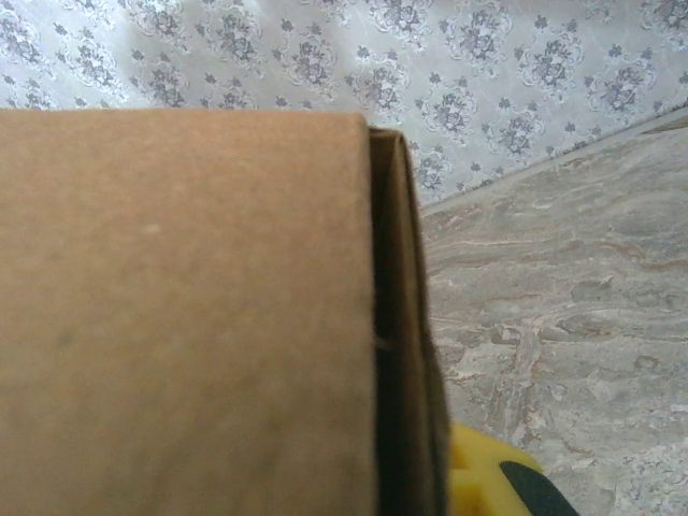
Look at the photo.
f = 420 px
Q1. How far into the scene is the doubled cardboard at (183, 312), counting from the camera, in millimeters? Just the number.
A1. 49

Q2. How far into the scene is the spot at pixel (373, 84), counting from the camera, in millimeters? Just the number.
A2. 487

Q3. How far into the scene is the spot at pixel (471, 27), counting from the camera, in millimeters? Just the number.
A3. 436

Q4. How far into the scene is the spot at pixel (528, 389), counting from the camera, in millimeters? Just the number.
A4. 331

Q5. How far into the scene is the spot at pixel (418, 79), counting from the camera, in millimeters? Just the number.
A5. 477

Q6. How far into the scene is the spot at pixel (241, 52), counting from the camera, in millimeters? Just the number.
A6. 477

